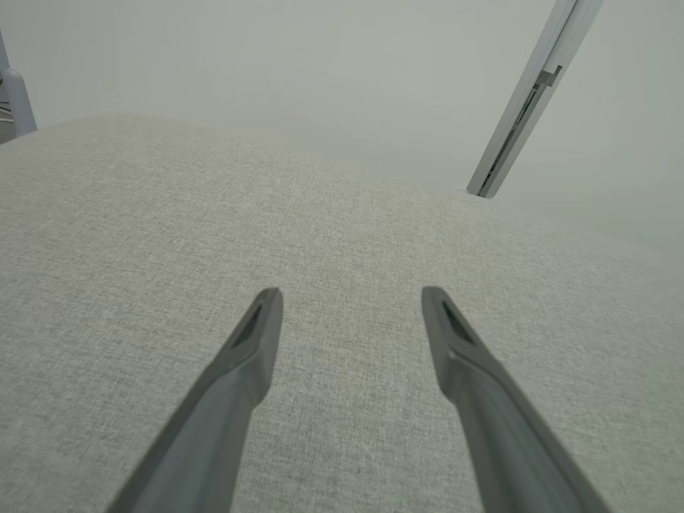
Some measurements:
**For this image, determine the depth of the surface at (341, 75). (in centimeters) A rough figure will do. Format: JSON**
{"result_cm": 69}

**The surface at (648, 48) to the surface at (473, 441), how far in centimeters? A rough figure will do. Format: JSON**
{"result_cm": 86}

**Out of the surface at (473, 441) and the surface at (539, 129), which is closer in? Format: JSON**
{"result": "surface at (473, 441)"}

